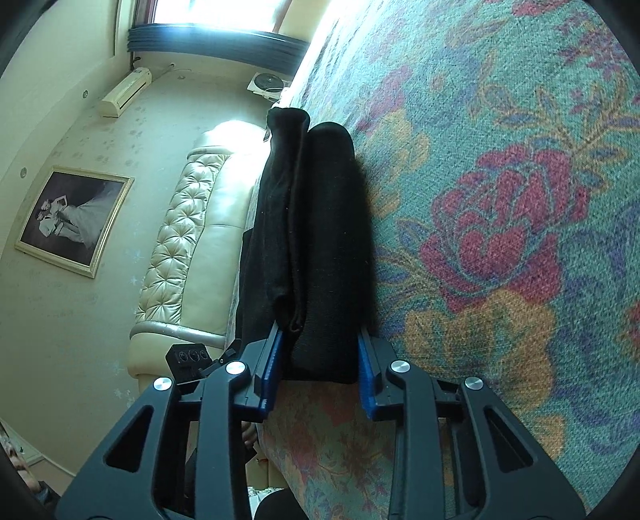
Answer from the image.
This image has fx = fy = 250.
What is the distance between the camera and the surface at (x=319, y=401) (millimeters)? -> I'd estimate 160 mm.
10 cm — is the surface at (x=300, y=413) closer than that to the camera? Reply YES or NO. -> NO
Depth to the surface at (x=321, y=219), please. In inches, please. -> Maybe 4.9 in.
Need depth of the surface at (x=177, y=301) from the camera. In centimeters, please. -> Looks like 115.6 cm.
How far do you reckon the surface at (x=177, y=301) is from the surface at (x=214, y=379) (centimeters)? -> approx 133.4 cm
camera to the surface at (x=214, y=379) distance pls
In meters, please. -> The depth is 0.065 m.
